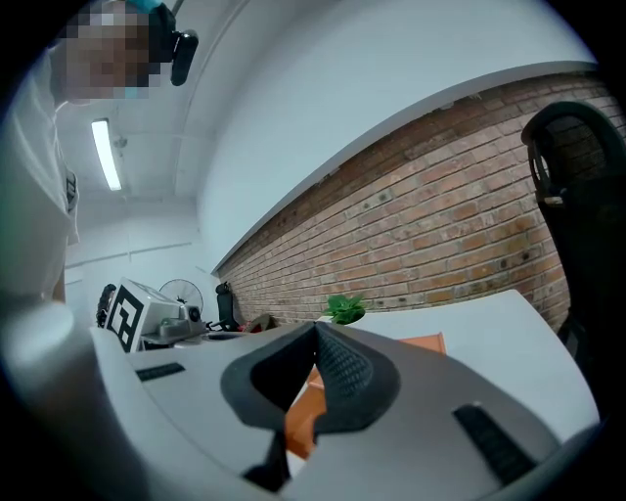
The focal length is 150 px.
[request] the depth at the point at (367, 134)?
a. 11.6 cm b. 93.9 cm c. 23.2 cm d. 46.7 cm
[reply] d
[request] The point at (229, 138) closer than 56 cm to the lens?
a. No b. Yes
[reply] a
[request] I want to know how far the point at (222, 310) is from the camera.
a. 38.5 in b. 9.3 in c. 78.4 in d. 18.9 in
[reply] c
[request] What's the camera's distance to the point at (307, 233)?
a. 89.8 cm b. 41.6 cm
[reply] a
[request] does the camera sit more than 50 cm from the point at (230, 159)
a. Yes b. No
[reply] a
